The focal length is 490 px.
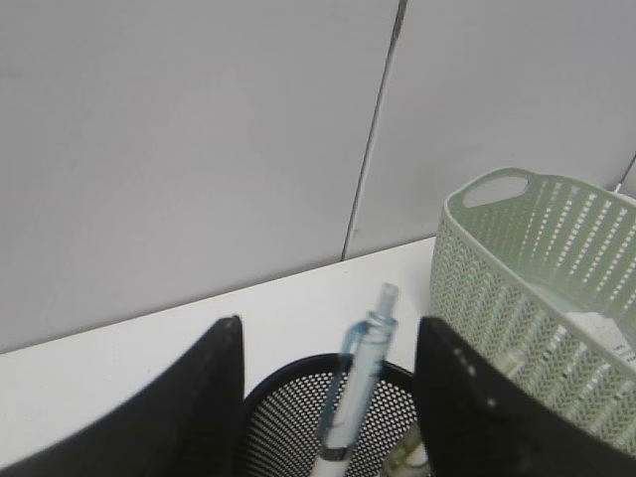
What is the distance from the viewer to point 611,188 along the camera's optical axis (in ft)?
1.96

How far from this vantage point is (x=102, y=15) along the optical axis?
0.21 meters

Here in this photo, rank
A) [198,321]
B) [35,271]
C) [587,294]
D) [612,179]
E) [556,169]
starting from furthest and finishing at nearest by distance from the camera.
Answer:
[612,179] > [556,169] > [587,294] > [198,321] > [35,271]

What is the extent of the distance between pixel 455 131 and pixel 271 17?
0.610ft

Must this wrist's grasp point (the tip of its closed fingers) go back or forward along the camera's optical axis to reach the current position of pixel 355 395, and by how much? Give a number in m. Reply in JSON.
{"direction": "forward", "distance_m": 0.039}

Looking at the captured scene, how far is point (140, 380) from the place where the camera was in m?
0.27

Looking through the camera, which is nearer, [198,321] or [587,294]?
[198,321]

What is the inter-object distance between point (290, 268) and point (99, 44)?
20.3 centimetres

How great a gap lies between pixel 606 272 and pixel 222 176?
0.945ft

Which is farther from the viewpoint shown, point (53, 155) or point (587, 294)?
point (587, 294)

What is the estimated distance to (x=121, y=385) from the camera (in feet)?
0.87

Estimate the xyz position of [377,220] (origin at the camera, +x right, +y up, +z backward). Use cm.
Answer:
(4.7, 0.1, -38.9)

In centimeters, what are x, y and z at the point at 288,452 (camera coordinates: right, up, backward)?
(-1.0, -8.3, -17.6)

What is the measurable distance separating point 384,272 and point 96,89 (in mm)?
245

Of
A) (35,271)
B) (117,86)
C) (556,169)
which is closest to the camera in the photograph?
(117,86)

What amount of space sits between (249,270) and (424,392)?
9.58 inches

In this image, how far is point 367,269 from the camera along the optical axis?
1.265 ft

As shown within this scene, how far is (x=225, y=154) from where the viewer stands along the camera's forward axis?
27.9cm

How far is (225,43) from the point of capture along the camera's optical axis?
24.3 cm

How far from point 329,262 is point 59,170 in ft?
0.69

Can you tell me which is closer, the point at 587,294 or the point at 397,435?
the point at 397,435

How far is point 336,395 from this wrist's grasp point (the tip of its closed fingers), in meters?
0.07

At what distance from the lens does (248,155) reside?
288mm

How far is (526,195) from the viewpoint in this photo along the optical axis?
0.37 metres

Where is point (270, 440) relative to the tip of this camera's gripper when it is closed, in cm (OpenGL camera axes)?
(-1.8, -4.3, -4.6)

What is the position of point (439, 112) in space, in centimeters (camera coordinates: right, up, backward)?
(8.8, 7.9, -35.5)

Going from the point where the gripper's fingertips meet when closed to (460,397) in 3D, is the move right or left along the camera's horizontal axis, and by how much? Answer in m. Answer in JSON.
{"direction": "right", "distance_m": 0.023}
